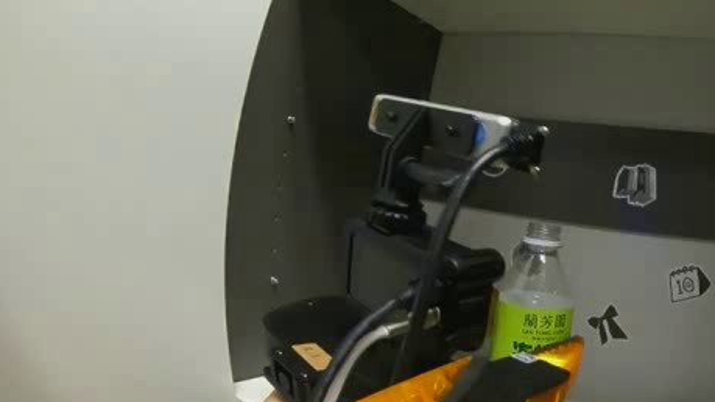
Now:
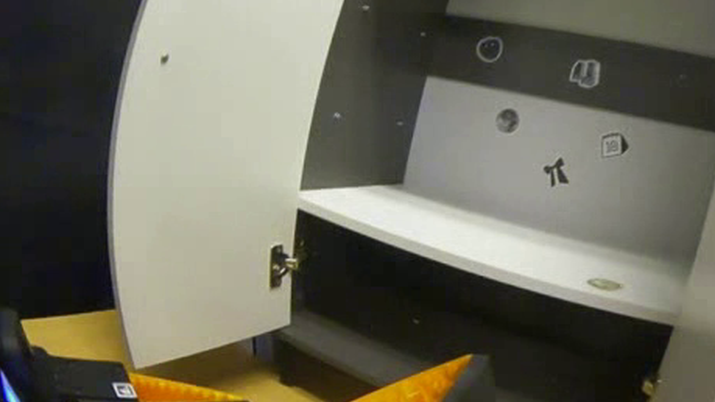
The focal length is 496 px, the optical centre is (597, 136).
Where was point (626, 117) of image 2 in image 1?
[702, 243]
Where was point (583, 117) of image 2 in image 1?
[638, 247]
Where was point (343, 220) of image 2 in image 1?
out of view
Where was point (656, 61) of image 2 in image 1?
out of view
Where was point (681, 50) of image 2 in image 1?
out of view
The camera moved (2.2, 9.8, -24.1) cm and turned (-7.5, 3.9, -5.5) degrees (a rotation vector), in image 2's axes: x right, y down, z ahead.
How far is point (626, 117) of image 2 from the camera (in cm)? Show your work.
Match in image 1: (702, 243)
Lens distortion: too large to triangulate
Depth by eye ≈ 73.2 cm
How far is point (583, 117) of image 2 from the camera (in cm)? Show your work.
Match in image 1: (638, 247)
Lens distortion: too large to triangulate
Depth by eye ≈ 74.3 cm
